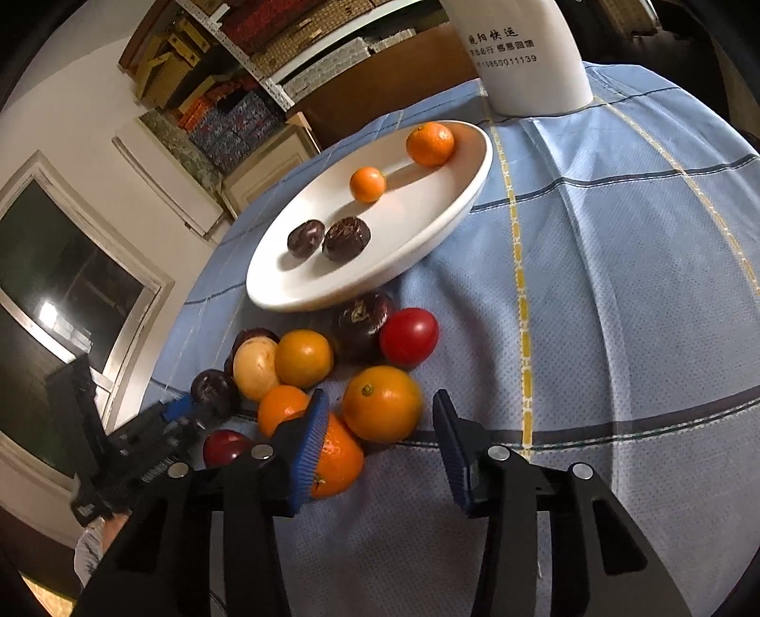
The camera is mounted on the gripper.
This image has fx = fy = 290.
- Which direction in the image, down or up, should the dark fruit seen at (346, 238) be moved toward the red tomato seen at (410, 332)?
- Down.
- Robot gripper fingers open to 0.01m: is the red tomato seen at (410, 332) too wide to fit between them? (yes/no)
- Yes.
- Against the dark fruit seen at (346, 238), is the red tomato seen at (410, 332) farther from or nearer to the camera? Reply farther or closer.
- Closer.
